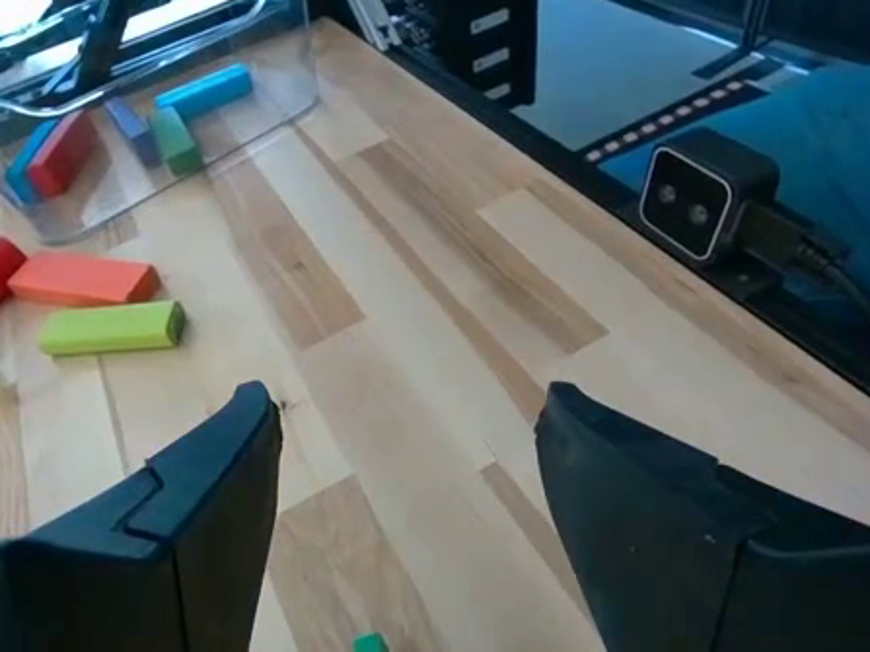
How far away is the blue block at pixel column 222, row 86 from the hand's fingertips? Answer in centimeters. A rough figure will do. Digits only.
36

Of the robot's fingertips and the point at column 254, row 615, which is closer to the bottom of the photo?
the point at column 254, row 615

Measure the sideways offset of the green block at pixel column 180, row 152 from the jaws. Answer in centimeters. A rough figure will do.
left by 13

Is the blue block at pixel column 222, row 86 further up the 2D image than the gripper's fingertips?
yes

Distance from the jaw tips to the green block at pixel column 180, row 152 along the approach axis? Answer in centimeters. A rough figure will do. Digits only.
34

